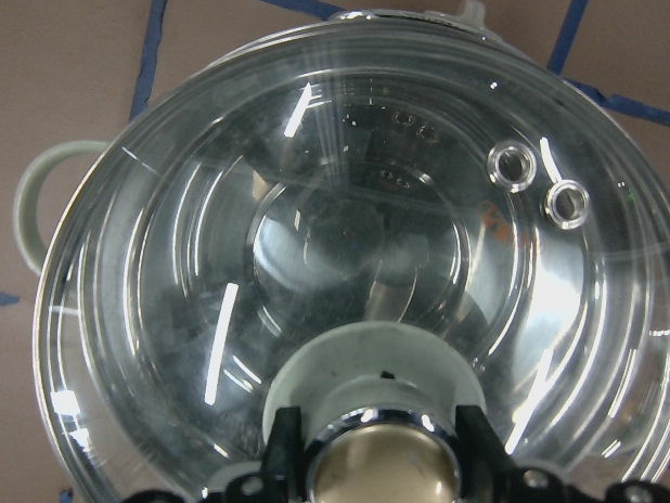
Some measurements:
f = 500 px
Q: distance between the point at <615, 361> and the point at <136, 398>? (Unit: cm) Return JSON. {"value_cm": 20.2}
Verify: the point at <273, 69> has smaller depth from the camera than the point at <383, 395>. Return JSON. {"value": false}
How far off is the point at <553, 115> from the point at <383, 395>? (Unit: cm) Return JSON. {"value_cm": 11.9}
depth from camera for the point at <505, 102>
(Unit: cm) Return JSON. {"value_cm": 18.5}
